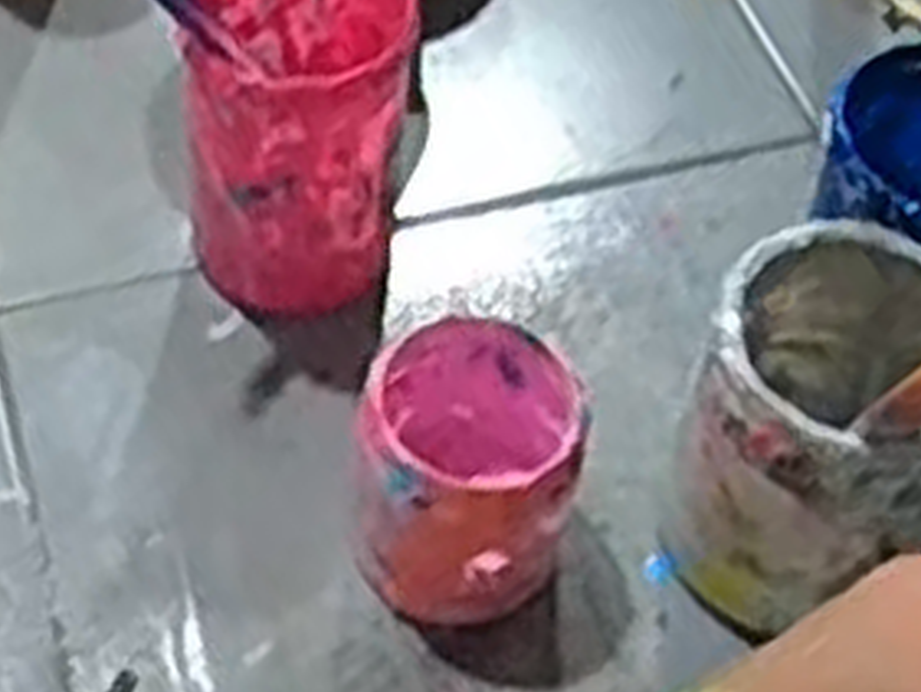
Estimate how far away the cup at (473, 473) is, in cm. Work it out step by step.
Edges: (471, 315), (471, 628)
Physical span: about 12.1 cm
Span in pixels = 628 - 315 = 313 px
Focal length: about 1960 px
Distance from the camera = focal length * physical span / span in pixels = 1960 * 12.1 / 313 = 75.8 cm
